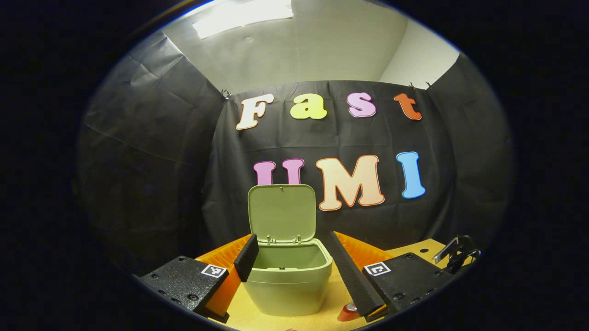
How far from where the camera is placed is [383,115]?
731mm

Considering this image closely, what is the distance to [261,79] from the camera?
1.94 m

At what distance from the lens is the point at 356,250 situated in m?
0.10

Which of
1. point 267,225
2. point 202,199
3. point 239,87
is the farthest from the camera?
point 239,87

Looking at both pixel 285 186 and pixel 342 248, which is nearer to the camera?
pixel 342 248

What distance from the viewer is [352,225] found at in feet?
2.11

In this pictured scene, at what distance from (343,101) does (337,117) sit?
0.15m

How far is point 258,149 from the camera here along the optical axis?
32.30 inches

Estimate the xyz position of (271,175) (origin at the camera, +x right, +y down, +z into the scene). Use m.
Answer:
(-0.120, 0.045, 0.774)

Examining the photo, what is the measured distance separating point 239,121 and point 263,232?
0.82 meters

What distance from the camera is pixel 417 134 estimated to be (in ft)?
2.08

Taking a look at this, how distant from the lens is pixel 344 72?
1.81 metres

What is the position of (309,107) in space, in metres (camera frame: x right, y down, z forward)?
(0.094, -0.425, 0.835)

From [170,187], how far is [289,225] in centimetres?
61.1

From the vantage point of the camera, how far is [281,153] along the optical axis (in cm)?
78.8

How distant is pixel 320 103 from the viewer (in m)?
0.83

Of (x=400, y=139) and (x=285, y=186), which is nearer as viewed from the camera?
(x=285, y=186)

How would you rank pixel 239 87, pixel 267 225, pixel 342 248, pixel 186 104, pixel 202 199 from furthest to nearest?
pixel 239 87 > pixel 202 199 > pixel 186 104 > pixel 267 225 > pixel 342 248

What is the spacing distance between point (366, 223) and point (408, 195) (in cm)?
28.4

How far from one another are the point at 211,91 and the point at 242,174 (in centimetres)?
74.0

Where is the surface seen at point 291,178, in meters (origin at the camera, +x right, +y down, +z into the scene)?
(-0.016, 0.057, 0.746)

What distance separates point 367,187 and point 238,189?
709mm

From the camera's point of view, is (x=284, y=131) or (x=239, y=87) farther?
(x=239, y=87)
